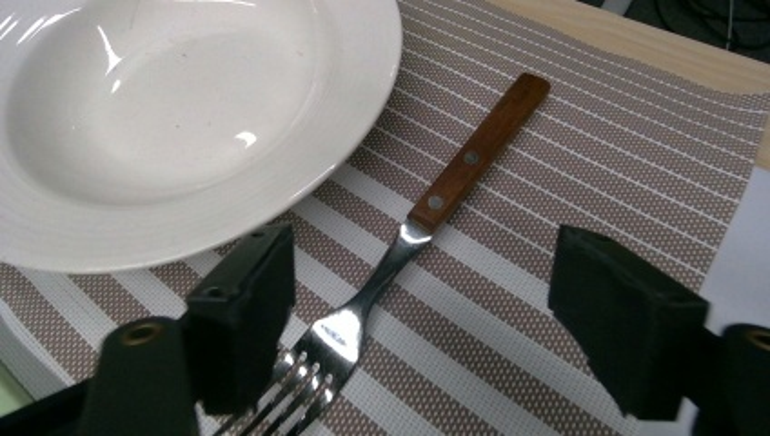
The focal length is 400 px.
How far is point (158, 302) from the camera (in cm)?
16.2
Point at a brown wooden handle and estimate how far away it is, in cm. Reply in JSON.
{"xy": [525, 95], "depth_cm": 18.4}
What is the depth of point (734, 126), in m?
0.19
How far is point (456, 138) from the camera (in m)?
0.19
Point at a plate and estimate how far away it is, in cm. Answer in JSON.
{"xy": [187, 106], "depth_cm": 19.9}
